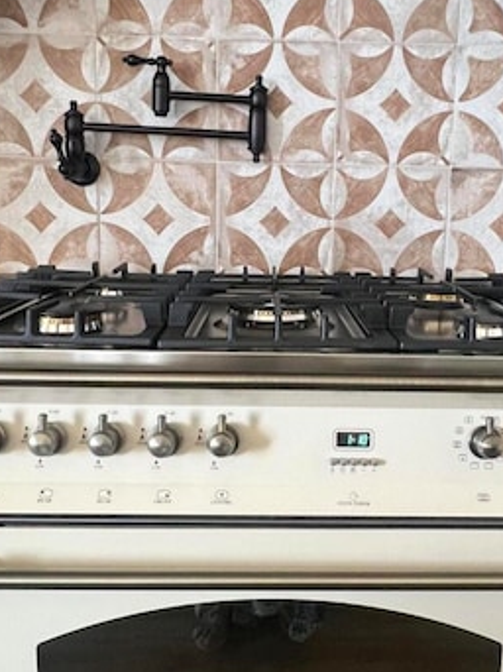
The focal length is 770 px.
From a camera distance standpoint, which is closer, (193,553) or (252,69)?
(193,553)

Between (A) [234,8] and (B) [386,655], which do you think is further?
(A) [234,8]

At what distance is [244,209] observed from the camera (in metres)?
1.44

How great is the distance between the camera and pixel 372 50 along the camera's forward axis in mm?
1379

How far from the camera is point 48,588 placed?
955 mm

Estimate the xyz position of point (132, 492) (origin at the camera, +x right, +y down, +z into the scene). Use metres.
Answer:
(-0.14, 0.19, 0.95)

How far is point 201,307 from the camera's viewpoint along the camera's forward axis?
1.07 metres

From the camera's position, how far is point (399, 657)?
1.00 meters

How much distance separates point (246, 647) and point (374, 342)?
1.41 ft

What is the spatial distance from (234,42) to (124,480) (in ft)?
2.76

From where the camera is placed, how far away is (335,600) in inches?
38.1

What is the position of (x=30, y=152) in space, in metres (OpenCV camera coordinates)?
(-0.41, -0.34, 1.43)

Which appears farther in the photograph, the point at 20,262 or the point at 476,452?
the point at 20,262

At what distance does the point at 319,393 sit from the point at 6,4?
957 mm

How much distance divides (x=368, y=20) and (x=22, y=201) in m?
0.72

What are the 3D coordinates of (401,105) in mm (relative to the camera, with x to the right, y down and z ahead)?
(282, -433, 1397)

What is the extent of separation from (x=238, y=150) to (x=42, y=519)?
0.77 meters

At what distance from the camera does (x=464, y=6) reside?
1362 mm

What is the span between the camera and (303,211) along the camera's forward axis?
4.72ft

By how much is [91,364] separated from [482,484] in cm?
50

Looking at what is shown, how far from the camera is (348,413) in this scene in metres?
0.94
